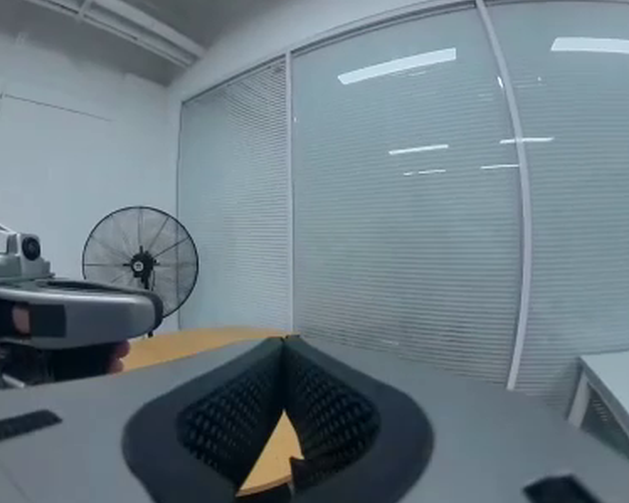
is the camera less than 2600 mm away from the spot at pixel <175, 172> yes
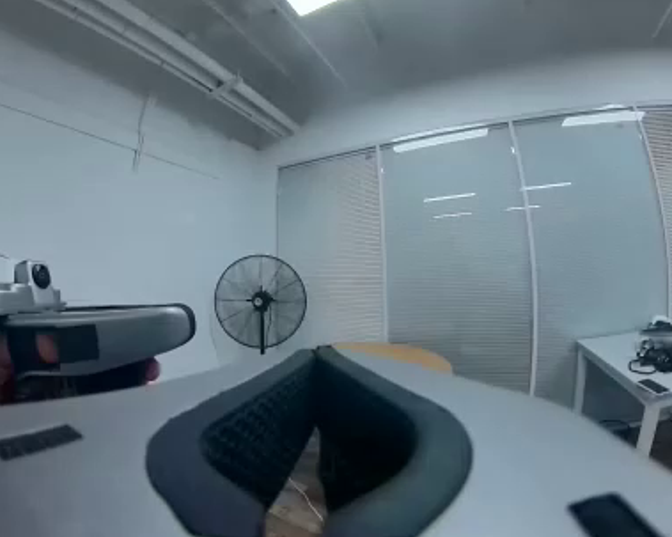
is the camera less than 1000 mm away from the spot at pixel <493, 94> no
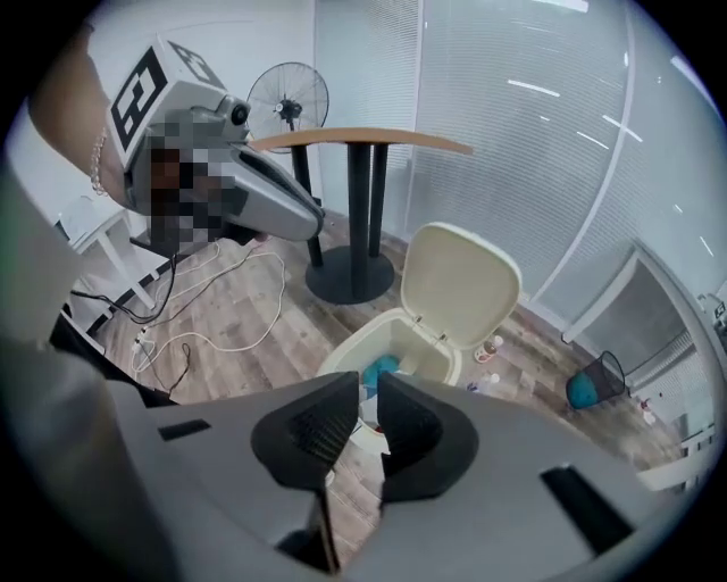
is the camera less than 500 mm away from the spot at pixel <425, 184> no
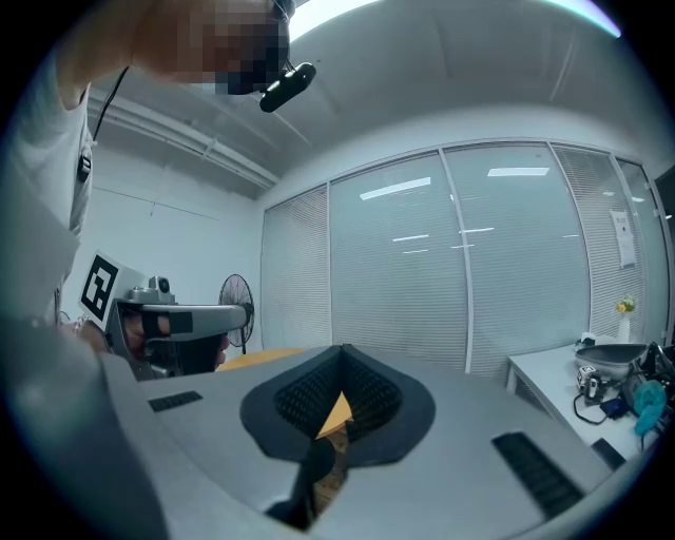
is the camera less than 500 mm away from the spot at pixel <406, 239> no
